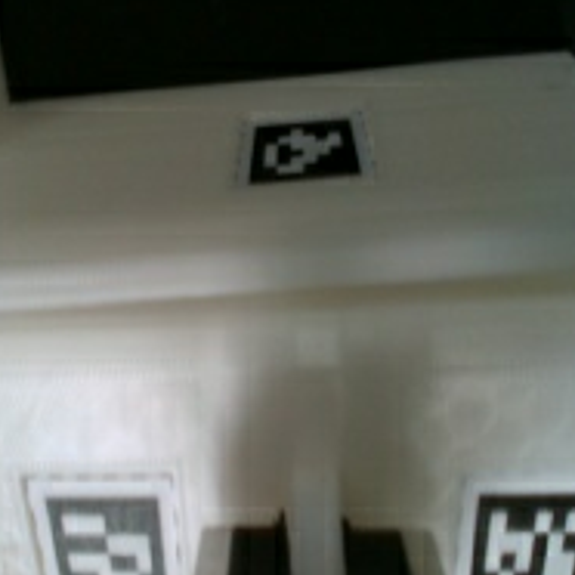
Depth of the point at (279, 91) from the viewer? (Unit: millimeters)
115
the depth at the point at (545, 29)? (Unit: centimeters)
11.6
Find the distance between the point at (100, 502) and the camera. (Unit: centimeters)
7.6
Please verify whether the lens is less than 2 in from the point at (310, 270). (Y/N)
N
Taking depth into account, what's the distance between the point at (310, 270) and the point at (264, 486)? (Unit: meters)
0.022
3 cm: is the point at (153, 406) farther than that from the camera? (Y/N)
Y
